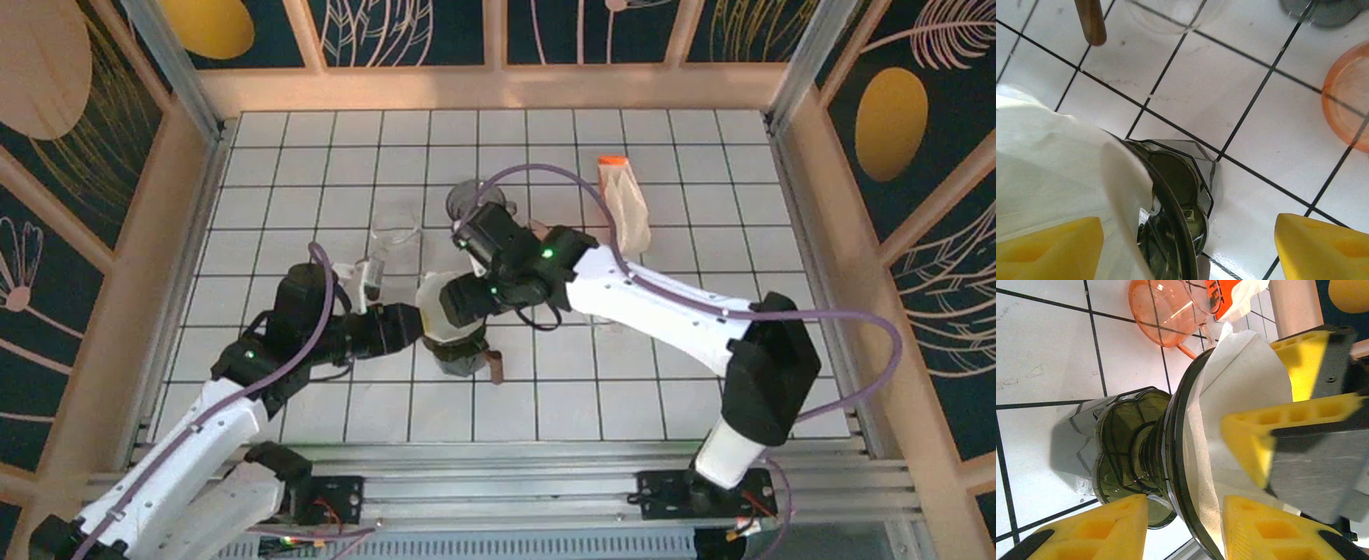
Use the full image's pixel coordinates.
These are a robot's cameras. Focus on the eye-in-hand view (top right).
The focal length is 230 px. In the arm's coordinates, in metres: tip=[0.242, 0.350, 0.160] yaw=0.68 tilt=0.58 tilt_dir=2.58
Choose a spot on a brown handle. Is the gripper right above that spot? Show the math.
Brown handle: pixel (1091, 22)
Where the gripper would land: (1203, 204)
Error right in the picture ≈ -0.102 m
Error up in the picture ≈ 0.152 m
Picture right, in the arm's axes = (cos(yaw), sin(yaw)) = (cos(0.68), sin(0.68)) = (0.778, 0.629)
Picture up, in the arm's axes = (-sin(yaw), cos(yaw)) = (-0.629, 0.778)
Move = error right * picture right + error up * picture up = -0.102 * (0.778, 0.629) + 0.152 * (-0.629, 0.778) = (-0.175, 0.054) m
New position = tip + move = (0.242, 0.350) + (-0.175, 0.054) = (0.067, 0.404) m
Length of the move = sqrt((-0.175)^2 + 0.054^2) = 0.183 m
Lined up (within 0.02 m)? 0.183 >= 0.02, so no
